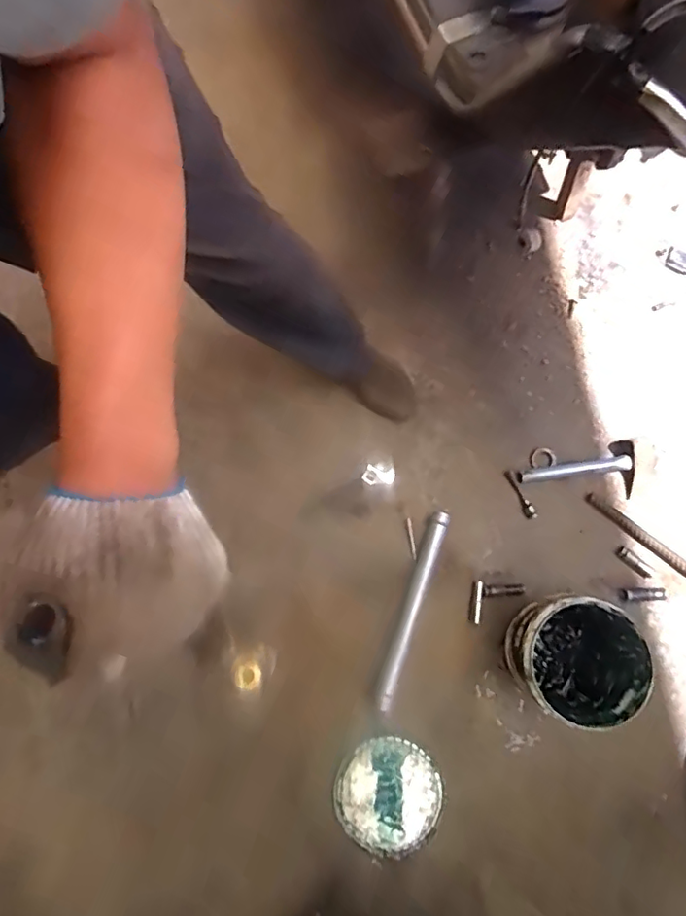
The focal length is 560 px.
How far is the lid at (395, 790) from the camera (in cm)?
98.6
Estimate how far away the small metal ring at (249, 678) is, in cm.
61.5
